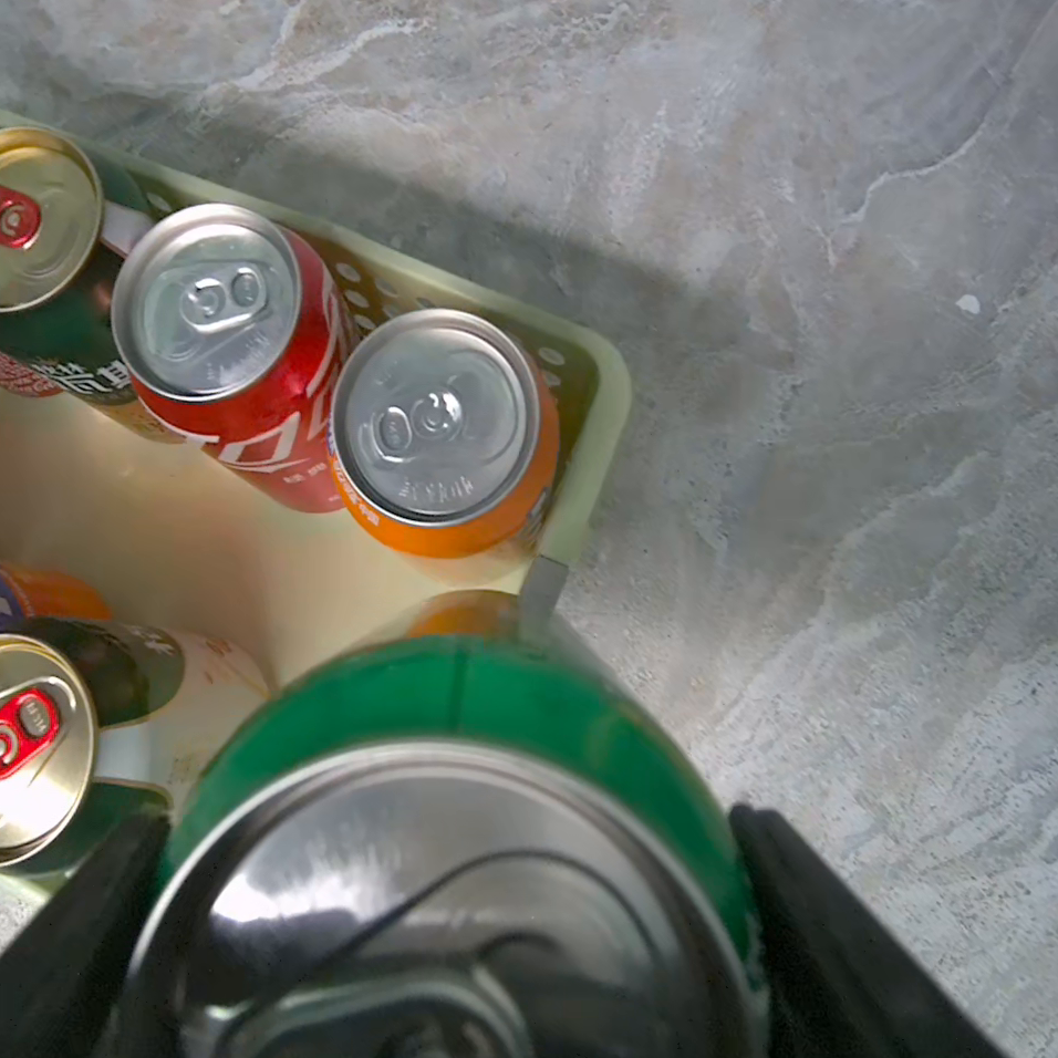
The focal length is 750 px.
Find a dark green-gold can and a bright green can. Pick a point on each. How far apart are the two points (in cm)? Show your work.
Dark green-gold can: pixel (34, 224), depth: about 21.8 cm
Bright green can: pixel (439, 998), depth: about 6.5 cm
Offset in the image plane: about 17.1 cm
Depth offset = 21.8 - 6.5 = 15.3 cm
Total distance = sqrt(offset in the image plane^2 + depth offset^2) = sqrt(17.1^2 + 15.3^2) = 22.9 cm
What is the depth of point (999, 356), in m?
0.31
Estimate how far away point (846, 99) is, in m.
0.34
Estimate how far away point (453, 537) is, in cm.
20.3
